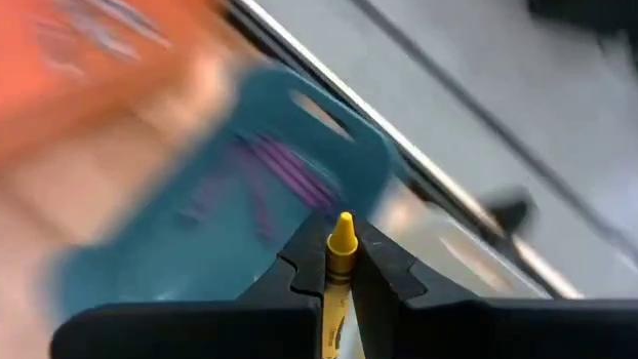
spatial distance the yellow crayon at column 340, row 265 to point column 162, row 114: 10.1 in
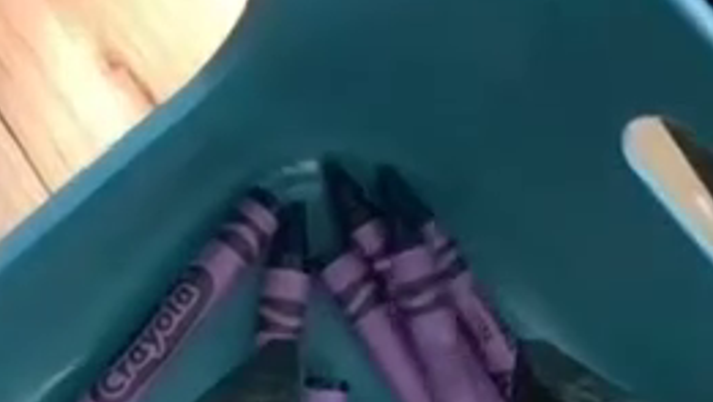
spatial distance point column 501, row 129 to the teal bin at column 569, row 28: 1.0 in
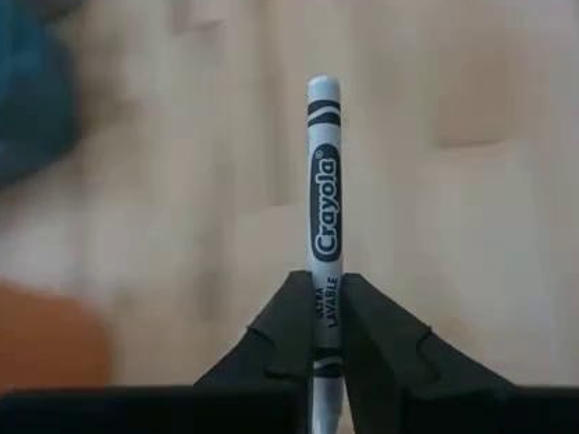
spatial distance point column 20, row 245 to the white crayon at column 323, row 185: 12.9 in
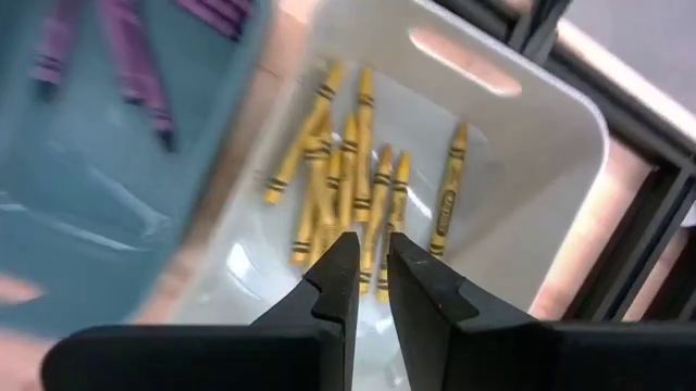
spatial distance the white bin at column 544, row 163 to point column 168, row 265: 8.5 in
